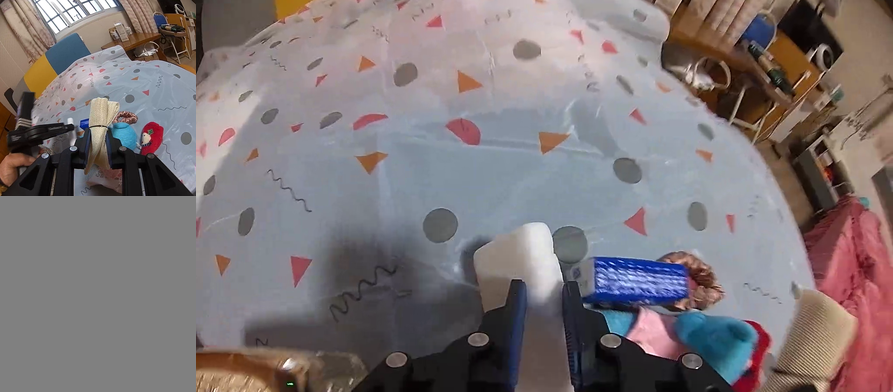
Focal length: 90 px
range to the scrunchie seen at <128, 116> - 9.8 in.
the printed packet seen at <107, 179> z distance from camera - 5.2 in.
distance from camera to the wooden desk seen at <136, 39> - 28.3 in.
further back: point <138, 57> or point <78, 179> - Point <138, 57>.
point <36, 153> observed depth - 4.4 in.
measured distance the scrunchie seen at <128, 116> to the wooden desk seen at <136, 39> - 32.9 in.
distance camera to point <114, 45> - 32.5 in.
